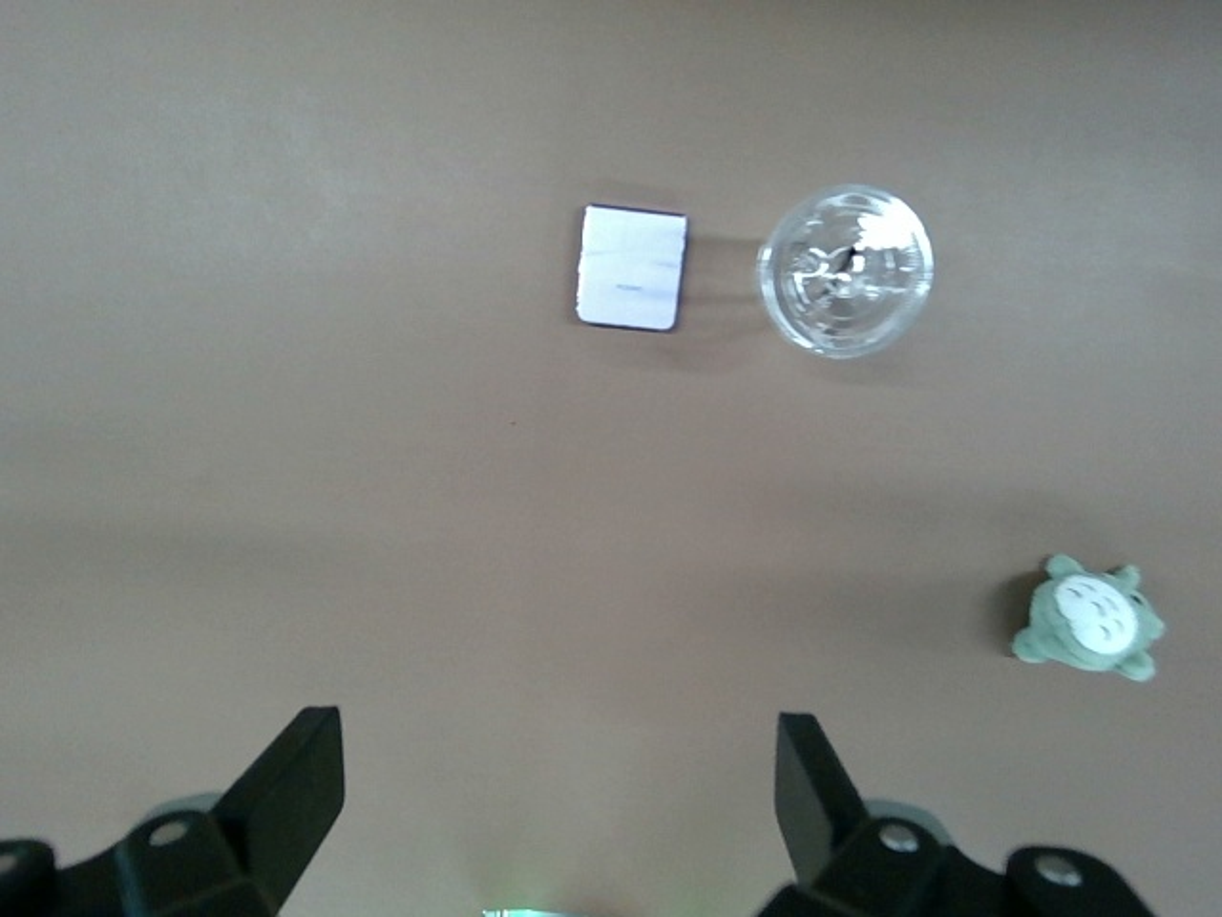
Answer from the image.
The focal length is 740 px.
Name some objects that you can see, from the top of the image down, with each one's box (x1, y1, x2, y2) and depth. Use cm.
- clear glass bowl: [756, 185, 934, 359]; 43.4 cm
- white rectangular box: [577, 204, 687, 331]; 55.5 cm
- green plush toy: [1012, 554, 1165, 682]; 55.9 cm

